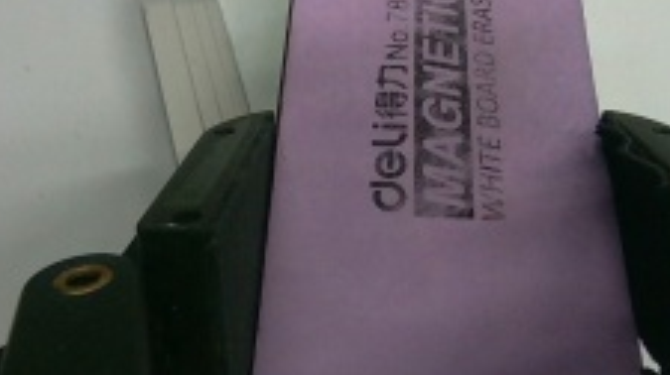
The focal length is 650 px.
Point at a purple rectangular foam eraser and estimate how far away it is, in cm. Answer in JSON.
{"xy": [448, 364], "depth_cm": 7.9}
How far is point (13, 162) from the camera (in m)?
0.136
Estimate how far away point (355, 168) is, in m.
0.089
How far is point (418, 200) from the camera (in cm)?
8.7
